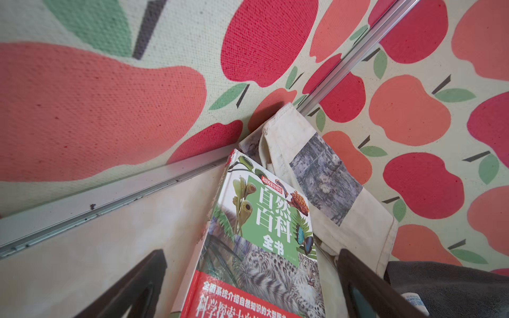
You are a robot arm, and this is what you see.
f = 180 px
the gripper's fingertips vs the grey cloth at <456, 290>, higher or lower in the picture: higher
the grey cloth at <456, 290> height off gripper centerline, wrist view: 17 cm down
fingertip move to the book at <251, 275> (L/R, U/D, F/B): 0 cm right, 11 cm down and 6 cm forward
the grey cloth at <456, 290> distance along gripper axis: 7 cm
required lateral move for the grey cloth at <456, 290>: right
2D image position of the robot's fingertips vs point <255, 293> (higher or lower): higher
